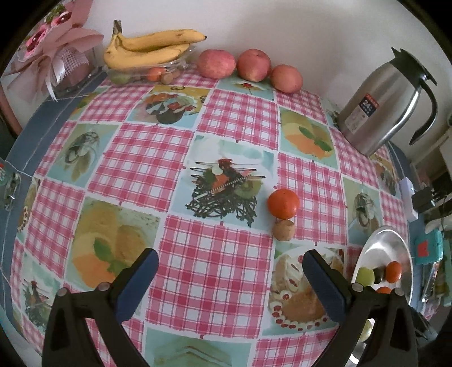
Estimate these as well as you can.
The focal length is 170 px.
### Judging by the image, how wide do you think the small brown fruit at [283, 230] is?
Probably around 2.6 cm.

### The small brown fruit at [283, 230] is how far from the camera?
The small brown fruit at [283, 230] sits about 17.8 cm away.

